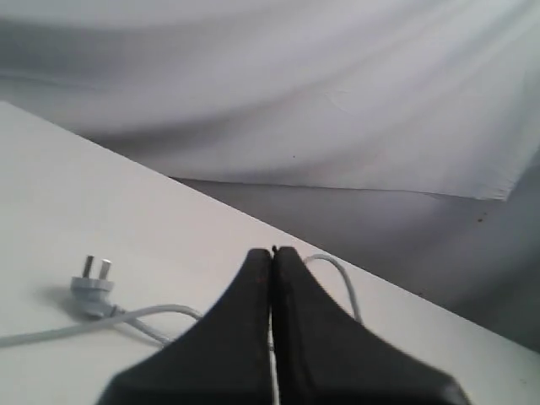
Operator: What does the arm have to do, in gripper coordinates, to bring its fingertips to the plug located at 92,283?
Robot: left: 15.6 centimetres, then down: 13.8 centimetres, then forward: 21.2 centimetres
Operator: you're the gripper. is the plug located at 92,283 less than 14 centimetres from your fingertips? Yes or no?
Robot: no
